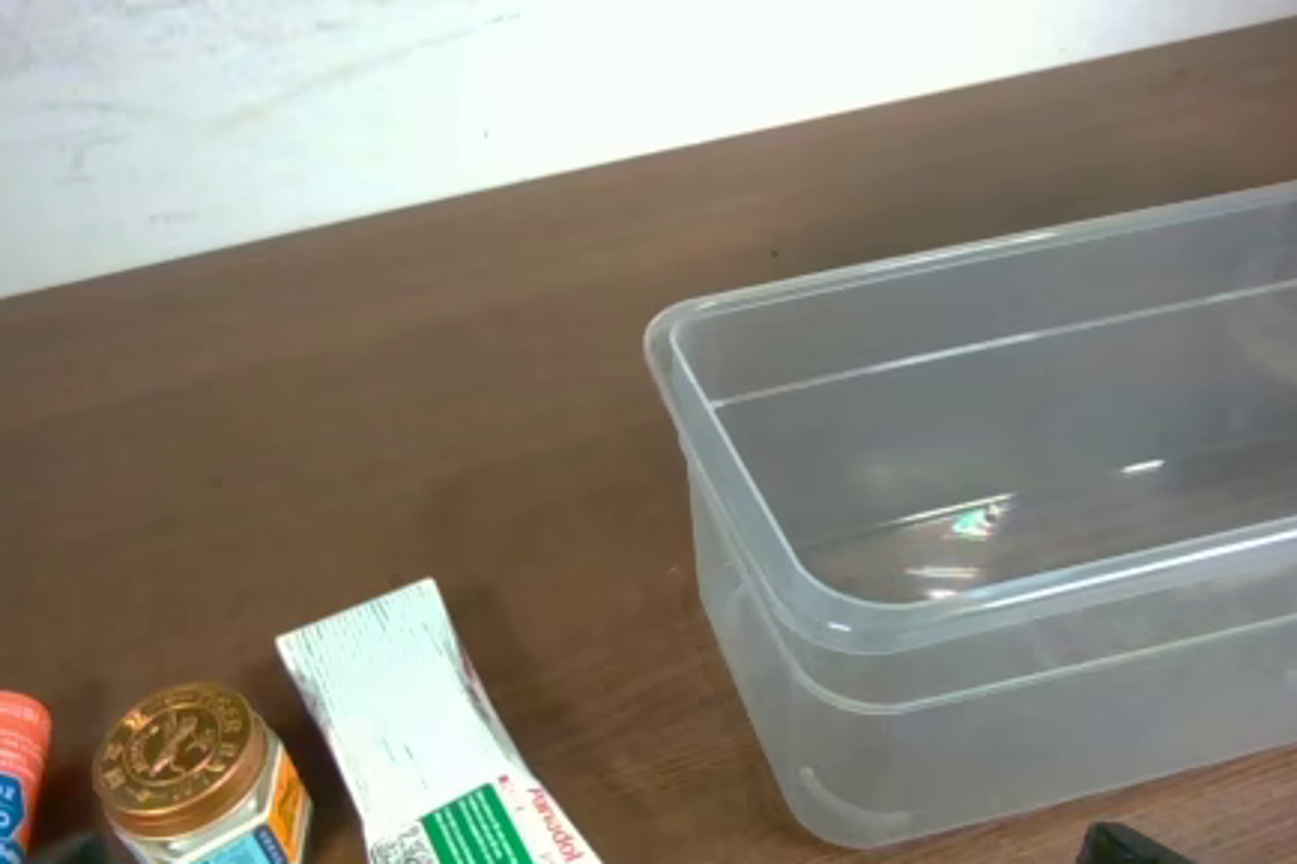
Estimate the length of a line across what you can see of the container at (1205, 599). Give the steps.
Actual size ≈ 15.4 cm
Opposite edges: (1098, 223), (1209, 759)
Size in the image = √((1209 - 1098)² + (759 - 223)²) = 547 px
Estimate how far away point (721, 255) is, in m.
0.506
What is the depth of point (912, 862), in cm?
24.9
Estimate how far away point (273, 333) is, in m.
0.483
